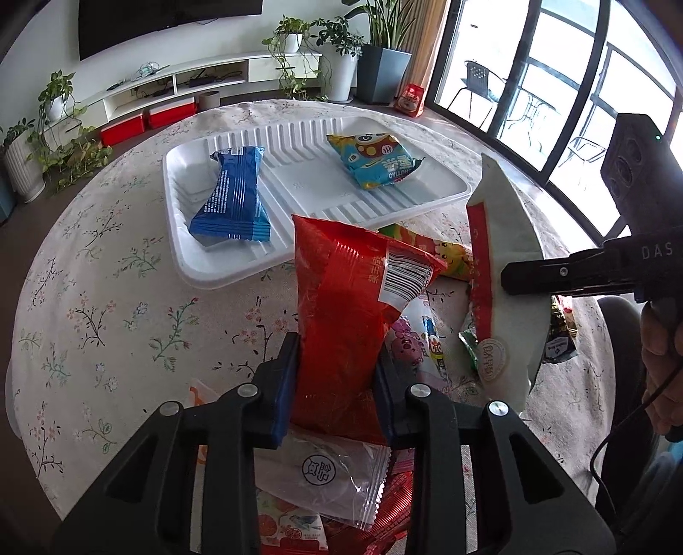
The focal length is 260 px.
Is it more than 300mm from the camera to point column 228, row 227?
nope
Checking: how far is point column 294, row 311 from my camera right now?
roughly 167mm
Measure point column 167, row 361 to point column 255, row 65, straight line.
roughly 1873mm
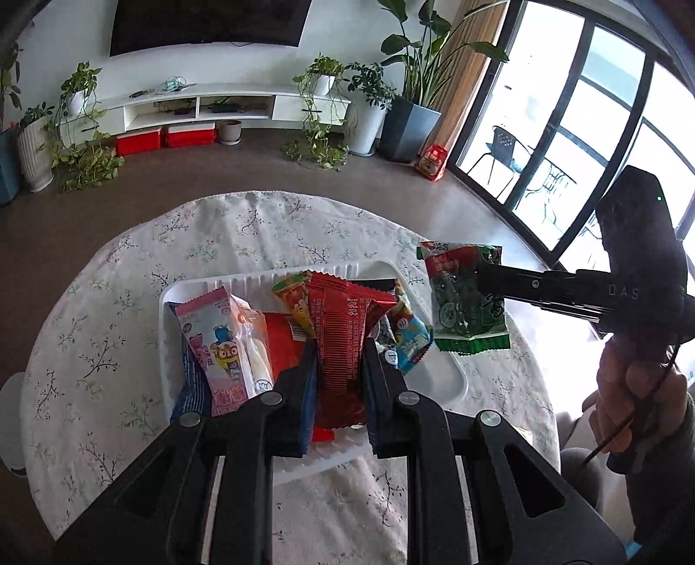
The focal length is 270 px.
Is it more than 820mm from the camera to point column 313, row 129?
yep
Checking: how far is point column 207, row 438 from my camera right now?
roughly 61mm
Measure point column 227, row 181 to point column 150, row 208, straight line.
roughly 453mm
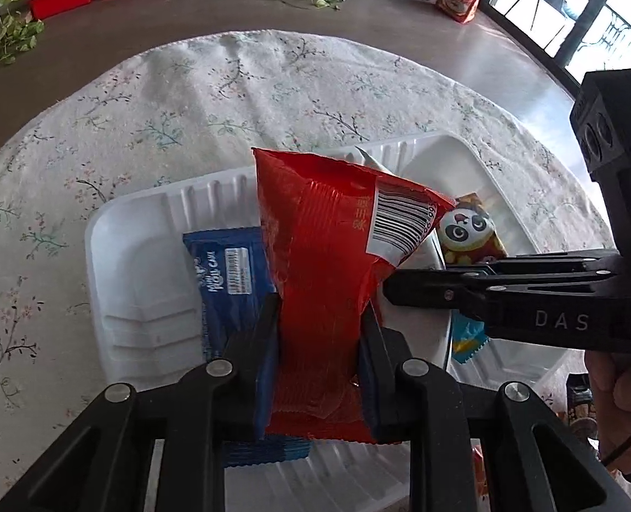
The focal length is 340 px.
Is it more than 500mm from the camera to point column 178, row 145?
nope
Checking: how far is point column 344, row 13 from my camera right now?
roughly 1284mm
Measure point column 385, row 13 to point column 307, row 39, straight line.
roughly 1498mm
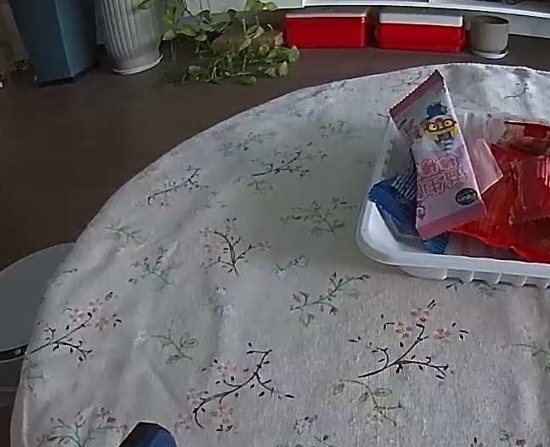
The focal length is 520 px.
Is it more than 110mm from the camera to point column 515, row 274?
yep
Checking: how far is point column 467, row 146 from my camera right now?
roughly 327mm
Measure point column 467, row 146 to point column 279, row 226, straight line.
roughly 141mm
